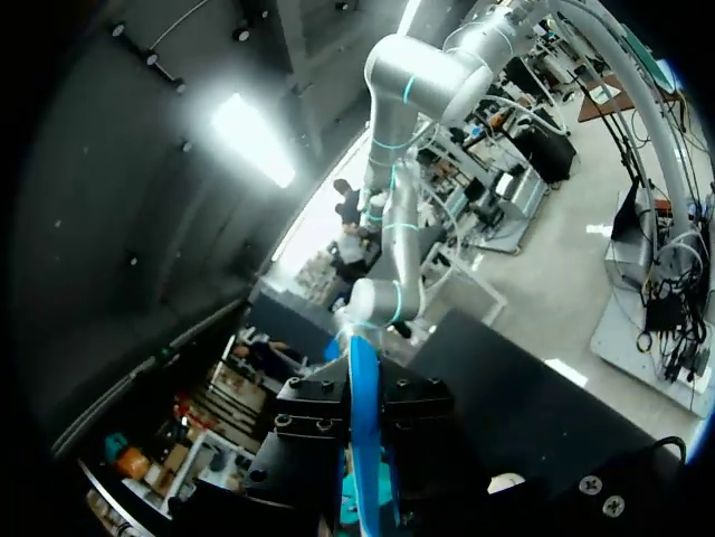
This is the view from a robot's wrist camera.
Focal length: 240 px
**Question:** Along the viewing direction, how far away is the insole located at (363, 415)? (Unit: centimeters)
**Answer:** About 8.2 centimeters

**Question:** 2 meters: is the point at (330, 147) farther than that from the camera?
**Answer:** Yes

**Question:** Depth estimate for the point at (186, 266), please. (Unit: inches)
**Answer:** About 134.8 inches

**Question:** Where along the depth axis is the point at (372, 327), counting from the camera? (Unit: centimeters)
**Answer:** About 56.6 centimeters

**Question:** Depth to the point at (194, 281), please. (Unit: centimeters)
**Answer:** About 403.1 centimeters

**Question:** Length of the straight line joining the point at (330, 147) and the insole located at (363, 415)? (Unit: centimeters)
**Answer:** About 633.6 centimeters

